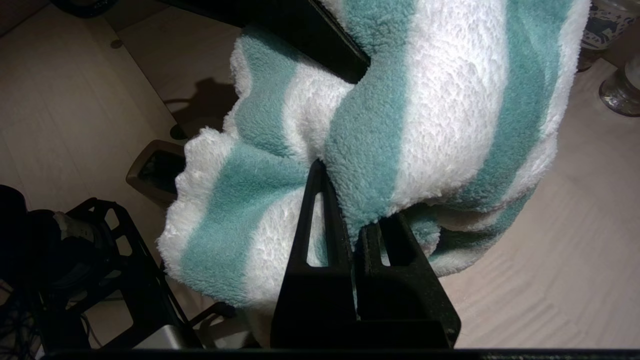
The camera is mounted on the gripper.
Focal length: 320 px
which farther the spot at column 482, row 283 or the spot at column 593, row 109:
the spot at column 593, row 109
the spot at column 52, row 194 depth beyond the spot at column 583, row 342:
1022 mm
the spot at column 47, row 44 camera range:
1622 mm
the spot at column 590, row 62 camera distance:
383 mm
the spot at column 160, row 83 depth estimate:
449 mm
